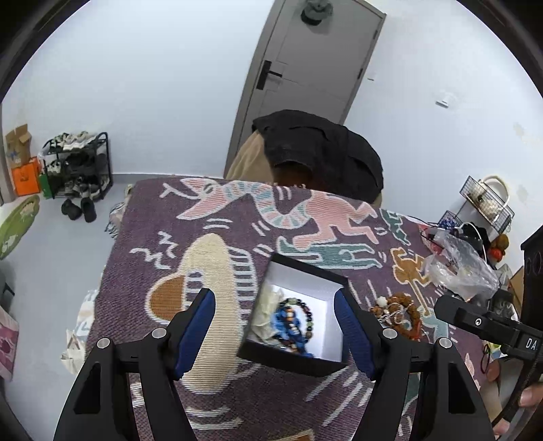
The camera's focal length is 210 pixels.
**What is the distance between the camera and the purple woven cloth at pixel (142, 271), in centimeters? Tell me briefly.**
Its depth is about 23.0 cm.

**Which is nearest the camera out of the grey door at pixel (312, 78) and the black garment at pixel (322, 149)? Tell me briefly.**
The black garment is in front.

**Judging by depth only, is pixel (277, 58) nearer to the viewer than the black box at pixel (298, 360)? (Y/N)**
N.

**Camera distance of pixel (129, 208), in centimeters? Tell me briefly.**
Maybe 28.9 cm.

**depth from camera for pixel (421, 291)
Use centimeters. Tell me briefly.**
About 36.7 cm from the camera.

